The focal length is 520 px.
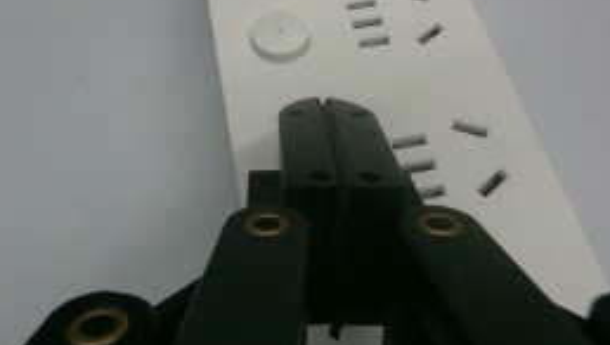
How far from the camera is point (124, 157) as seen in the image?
0.490 ft

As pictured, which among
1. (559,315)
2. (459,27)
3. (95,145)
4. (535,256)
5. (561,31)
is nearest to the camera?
(559,315)

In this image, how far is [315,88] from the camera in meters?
0.121

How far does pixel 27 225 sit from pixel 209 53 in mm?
76

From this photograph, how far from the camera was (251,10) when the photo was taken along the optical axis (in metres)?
0.132

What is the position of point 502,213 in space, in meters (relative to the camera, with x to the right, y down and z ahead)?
(0.040, 0.008, 0.106)

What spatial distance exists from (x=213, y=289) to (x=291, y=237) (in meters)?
0.014

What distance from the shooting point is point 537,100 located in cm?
16.1

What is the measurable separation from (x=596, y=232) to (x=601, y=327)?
0.292 feet

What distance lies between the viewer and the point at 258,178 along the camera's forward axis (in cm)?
9.3

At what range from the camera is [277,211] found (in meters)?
0.077

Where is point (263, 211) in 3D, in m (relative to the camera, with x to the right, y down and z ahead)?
(-0.006, 0.006, 0.077)

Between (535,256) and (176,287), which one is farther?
(176,287)

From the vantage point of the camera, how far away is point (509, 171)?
11.0 cm

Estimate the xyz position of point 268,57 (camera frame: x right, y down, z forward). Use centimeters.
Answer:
(-0.9, -2.8, 12.4)

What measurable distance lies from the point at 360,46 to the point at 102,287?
9.0cm

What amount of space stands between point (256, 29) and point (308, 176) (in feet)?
0.194

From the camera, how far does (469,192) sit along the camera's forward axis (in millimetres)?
108

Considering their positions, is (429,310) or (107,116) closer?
(429,310)

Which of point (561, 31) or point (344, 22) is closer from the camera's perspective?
point (344, 22)

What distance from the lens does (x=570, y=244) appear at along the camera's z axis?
0.103 metres

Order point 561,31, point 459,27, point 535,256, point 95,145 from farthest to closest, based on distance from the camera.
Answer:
point 561,31 → point 95,145 → point 459,27 → point 535,256

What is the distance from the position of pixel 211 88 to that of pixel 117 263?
0.060 m
